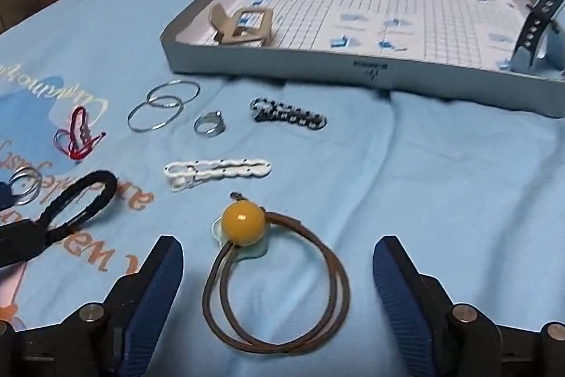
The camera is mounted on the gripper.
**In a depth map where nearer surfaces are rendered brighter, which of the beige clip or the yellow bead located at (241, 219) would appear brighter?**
The yellow bead

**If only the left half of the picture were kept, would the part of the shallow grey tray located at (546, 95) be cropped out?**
Yes

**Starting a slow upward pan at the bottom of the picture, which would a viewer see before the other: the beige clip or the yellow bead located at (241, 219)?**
The yellow bead

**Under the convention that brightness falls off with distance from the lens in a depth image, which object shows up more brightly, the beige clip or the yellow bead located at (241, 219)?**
The yellow bead

